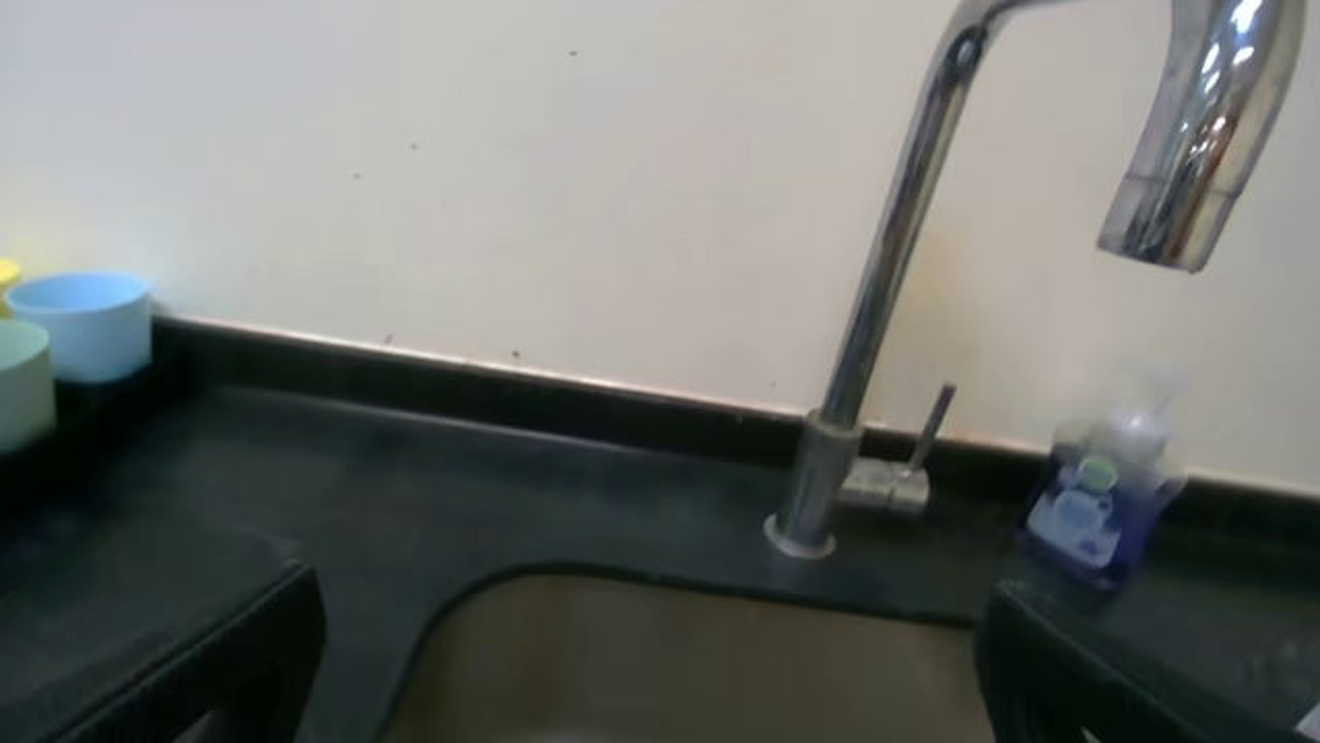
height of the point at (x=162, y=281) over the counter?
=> Approximately 7.4cm
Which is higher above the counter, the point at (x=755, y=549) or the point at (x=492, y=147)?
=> The point at (x=492, y=147)
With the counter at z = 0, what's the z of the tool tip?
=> Approximately 22.5cm
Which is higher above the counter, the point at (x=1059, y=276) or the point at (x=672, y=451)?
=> The point at (x=1059, y=276)
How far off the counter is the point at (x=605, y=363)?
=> Approximately 6.2cm
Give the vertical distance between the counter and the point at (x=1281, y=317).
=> Approximately 18.4cm
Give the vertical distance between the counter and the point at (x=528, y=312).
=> Approximately 9.5cm
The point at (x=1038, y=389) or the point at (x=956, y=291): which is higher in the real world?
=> The point at (x=956, y=291)
